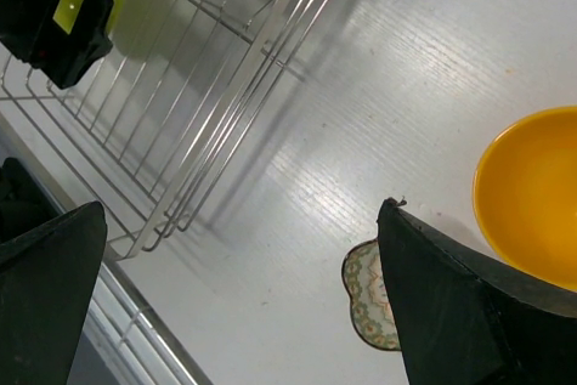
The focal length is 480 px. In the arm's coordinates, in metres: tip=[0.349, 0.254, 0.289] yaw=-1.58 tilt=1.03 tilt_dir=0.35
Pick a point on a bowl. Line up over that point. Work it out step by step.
Bowl: at (555, 176)
Where the gripper would land: (427, 195)
Error right in the image: about 0.089 m
Error up in the image: about 0.014 m
Image right, in the arm's axes = (cos(yaw), sin(yaw)) = (cos(-1.58), sin(-1.58)) = (-0.009, -1.000)
Image up, in the arm's axes = (-sin(yaw), cos(yaw)) = (1.000, -0.009)
Move = error right * image right + error up * image up = 0.089 * (-0.009, -1.000) + 0.014 * (1.000, -0.009) = (0.013, -0.089) m
New position = tip + move = (0.349, 0.254) + (0.013, -0.089) = (0.362, 0.165) m
Distance to move = sqrt(0.013^2 + (-0.089)^2) = 0.090 m
Lined up before moving (within 0.02 m)? 0.090 >= 0.02, so no
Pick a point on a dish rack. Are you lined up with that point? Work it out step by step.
Dish rack: at (151, 130)
Where the gripper would land: (427, 195)
Error right in the image: about -0.296 m
Error up in the image: about 0.068 m
Image right, in the arm's axes = (cos(yaw), sin(yaw)) = (cos(-1.58), sin(-1.58)) = (-0.009, -1.000)
Image up, in the arm's axes = (-sin(yaw), cos(yaw)) = (1.000, -0.009)
Move = error right * image right + error up * image up = -0.296 * (-0.009, -1.000) + 0.068 * (1.000, -0.009) = (0.071, 0.295) m
New position = tip + move = (0.349, 0.254) + (0.071, 0.295) = (0.420, 0.549) m
Distance to move = sqrt(0.071^2 + 0.295^2) = 0.303 m
Lined up (within 0.02 m)? 0.303 >= 0.02, so no
